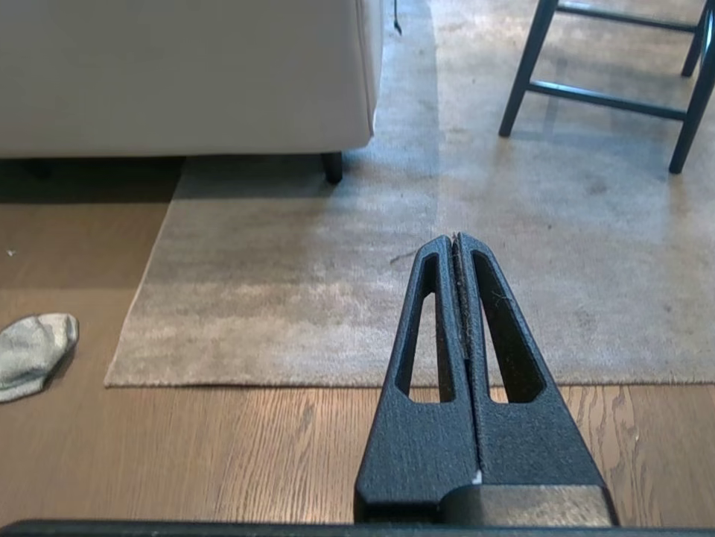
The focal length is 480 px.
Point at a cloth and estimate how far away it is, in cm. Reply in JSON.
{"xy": [24, 357], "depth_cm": 75.8}
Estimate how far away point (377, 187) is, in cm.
100.2
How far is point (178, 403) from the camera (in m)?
0.767
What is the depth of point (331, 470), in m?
0.705
